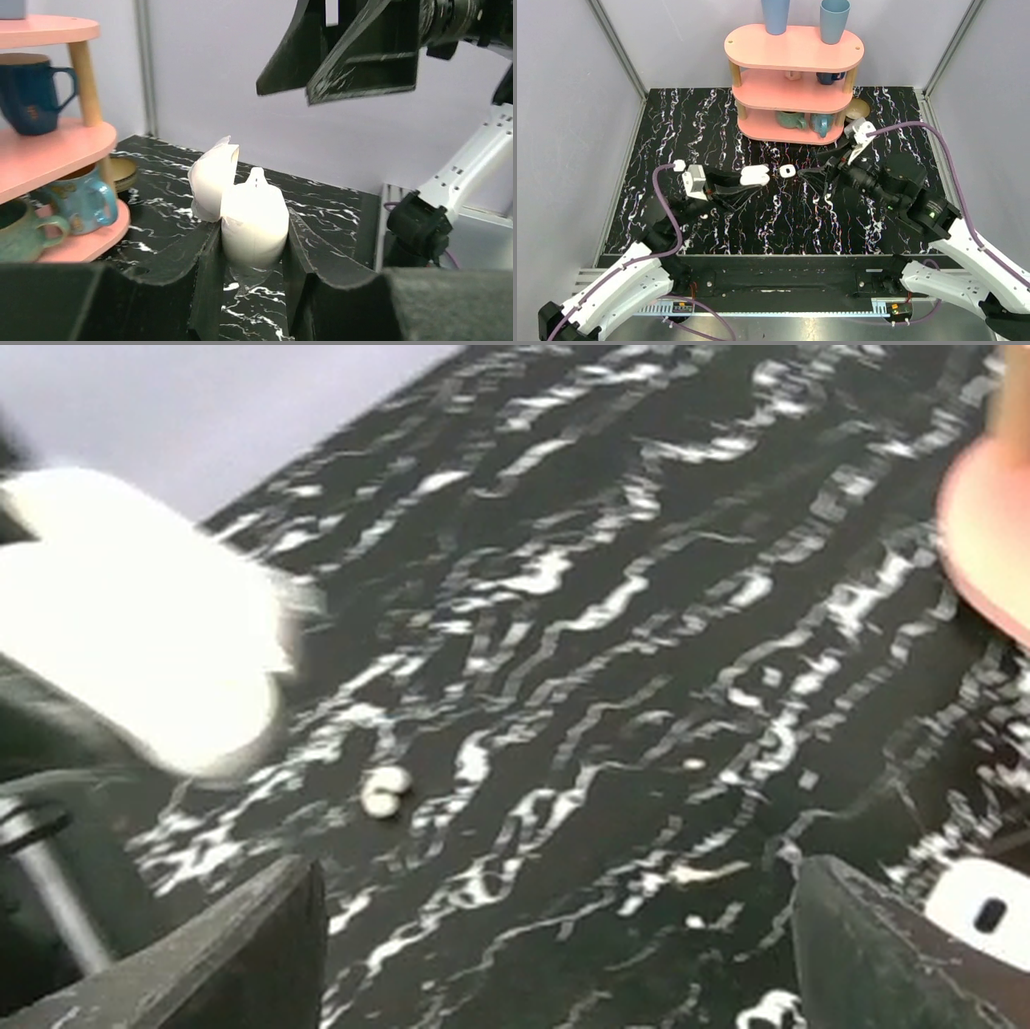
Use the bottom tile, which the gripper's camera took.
The width across the case at [116, 613] works out to 0.04 m.
The estimate for the length of the case at [116, 613] is 0.07 m.
The nearer to the camera, of the tiny white bead at [387, 783] and the case at [116, 613], is the case.
Between the case at [116, 613] and the tiny white bead at [387, 783], the distance is 0.40 m.
